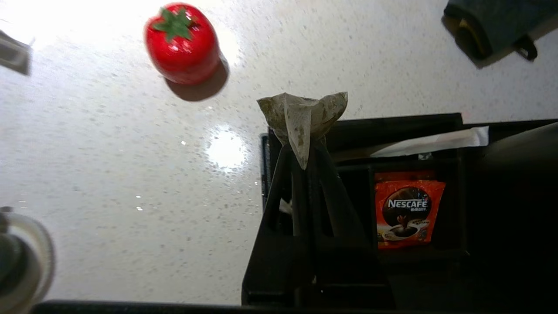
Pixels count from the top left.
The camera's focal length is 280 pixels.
> How far are pixel (159,227) and the tea bag @ (303,117) from each other?
24.0 centimetres
> What is the distance between pixel (372,218) and pixel (365,159), measured point to point?
5.5 centimetres
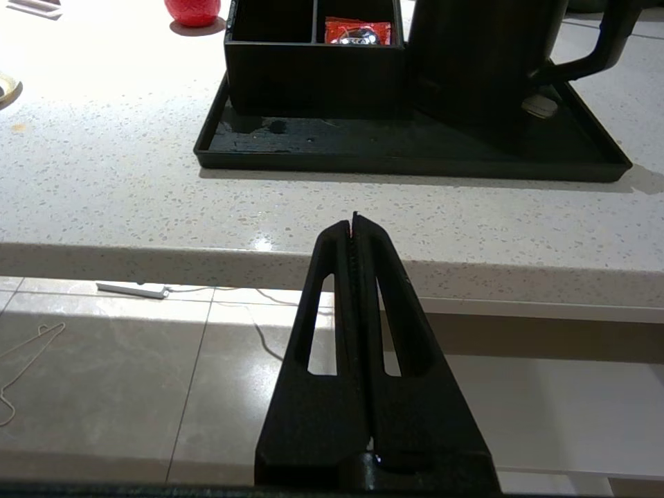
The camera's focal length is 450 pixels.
> How far are pixel (601,398) and the matte black kettle @ (480,56) from each other?
51.9 centimetres
> What is the distance between pixel (464,129) and pixel (391,217), measured point to point?
13.1 centimetres
